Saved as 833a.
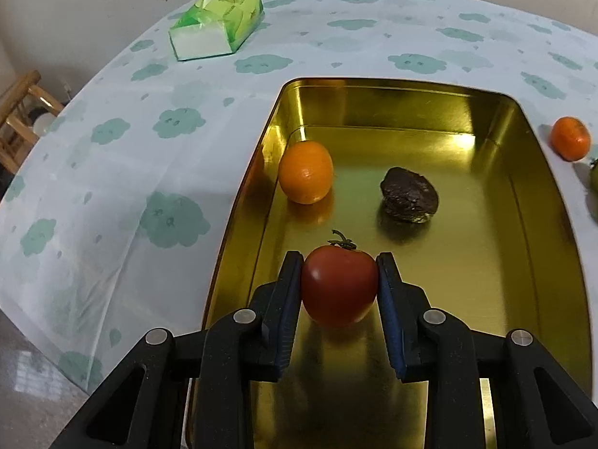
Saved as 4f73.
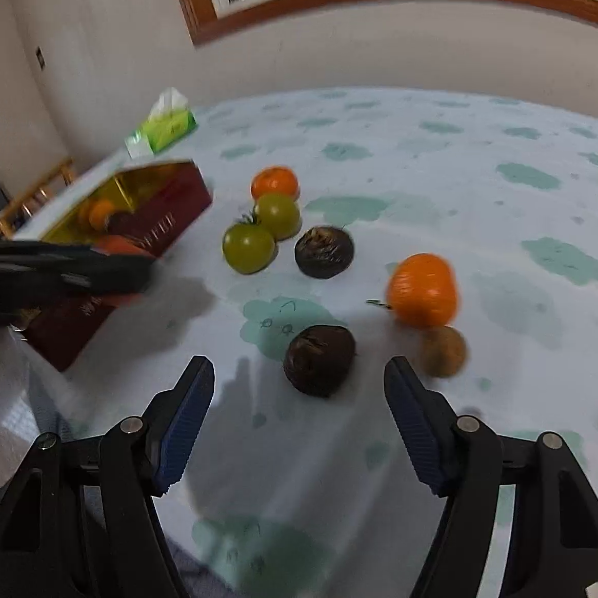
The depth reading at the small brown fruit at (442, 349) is 12.8 centimetres.
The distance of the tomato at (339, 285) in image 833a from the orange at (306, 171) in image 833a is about 8.5 centimetres.
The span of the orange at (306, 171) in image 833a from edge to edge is 3.4 centimetres.
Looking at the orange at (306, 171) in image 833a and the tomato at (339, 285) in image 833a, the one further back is the orange.
